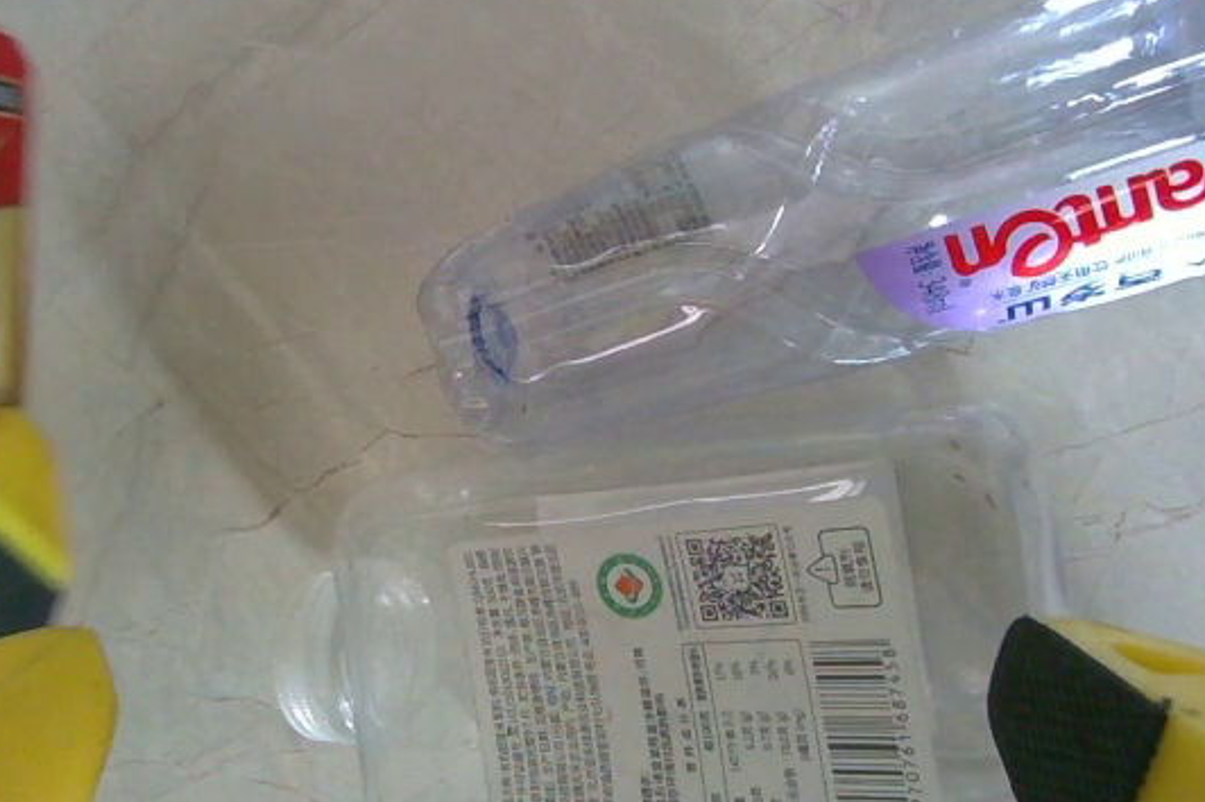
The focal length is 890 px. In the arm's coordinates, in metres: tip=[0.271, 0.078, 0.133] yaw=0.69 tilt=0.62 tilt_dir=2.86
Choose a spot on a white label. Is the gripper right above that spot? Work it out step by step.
White label: at (701, 676)
Where the gripper would land: (699, 545)
Offset right in the picture ≈ -0.001 m
Offset up in the picture ≈ -0.024 m
Picture right, in the arm's axes = (cos(yaw), sin(yaw)) = (cos(0.69), sin(0.69)) = (0.771, 0.637)
Picture up, in the arm's axes = (-sin(yaw), cos(yaw)) = (-0.637, 0.771)
Move = offset right × picture right + offset up × picture up = -0.001 × (0.771, 0.637) + (-0.024) × (-0.637, 0.771) = (0.015, -0.019) m
Goal = tip + move = (0.271, 0.078) + (0.015, -0.019) = (0.286, 0.059) m
Distance to move = √(0.015² + (-0.019)²) = 0.024 m
Lined up (within 0.02 m)? 0.024 ≥ 0.02, so no
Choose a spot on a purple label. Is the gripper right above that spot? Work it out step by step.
Purple label: at (1165, 218)
Where the gripper would land: (699, 545)
Offset right in the picture ≈ 0.073 m
Offset up in the picture ≈ 0.054 m
Picture right, in the arm's axes = (cos(yaw), sin(yaw)) = (cos(0.69), sin(0.69)) = (0.771, 0.637)
Picture up, in the arm's axes = (-sin(yaw), cos(yaw)) = (-0.637, 0.771)
Move = offset right × picture right + offset up × picture up = 0.073 × (0.771, 0.637) + 0.054 × (-0.637, 0.771) = (0.022, 0.088) m
Goal = tip + move = (0.271, 0.078) + (0.022, 0.088) = (0.293, 0.166) m
Distance to move = √(0.022² + 0.088²) = 0.091 m
Lined up (within 0.02 m)? 0.091 ≥ 0.02, so no
